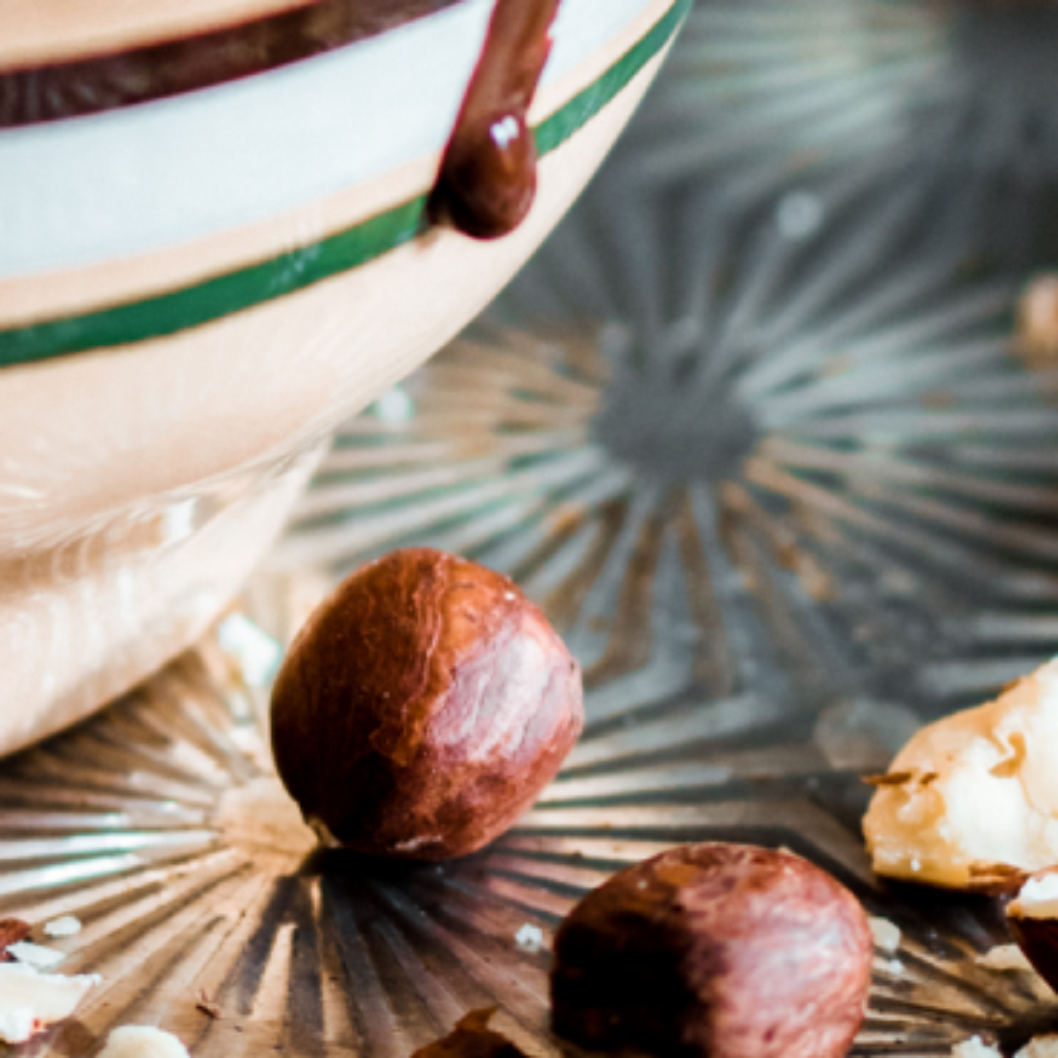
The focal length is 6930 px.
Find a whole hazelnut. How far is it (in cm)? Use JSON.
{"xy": [707, 990], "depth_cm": 30.2}
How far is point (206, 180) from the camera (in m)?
0.294
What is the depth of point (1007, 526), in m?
0.351
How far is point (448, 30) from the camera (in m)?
0.297
